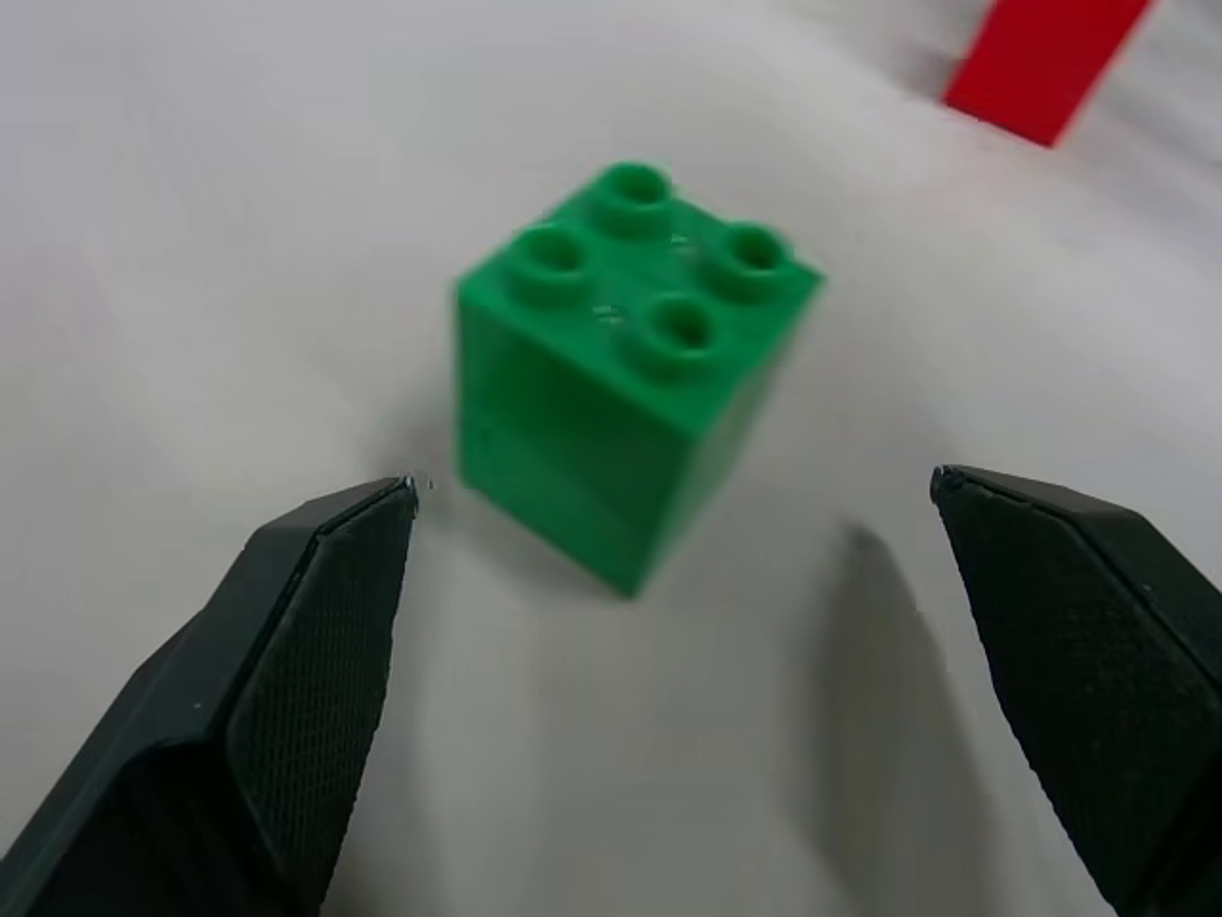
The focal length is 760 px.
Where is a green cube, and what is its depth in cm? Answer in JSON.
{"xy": [625, 329], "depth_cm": 8.1}
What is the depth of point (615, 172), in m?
0.10
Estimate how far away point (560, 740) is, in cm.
8.9
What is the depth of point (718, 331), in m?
0.08
